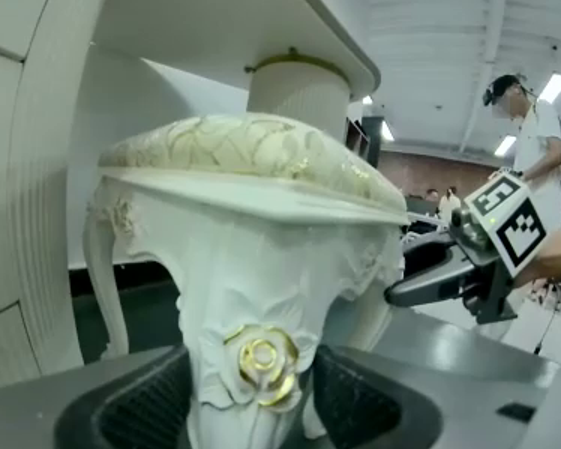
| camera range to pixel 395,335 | 70.0 cm |
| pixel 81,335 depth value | 37.9 cm |
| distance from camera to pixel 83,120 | 44.9 cm |
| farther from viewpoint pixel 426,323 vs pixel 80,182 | pixel 426,323 |
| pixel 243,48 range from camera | 47.5 cm |
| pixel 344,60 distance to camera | 46.7 cm |
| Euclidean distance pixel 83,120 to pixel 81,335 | 55.9 cm |
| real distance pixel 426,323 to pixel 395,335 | 21.7 cm |
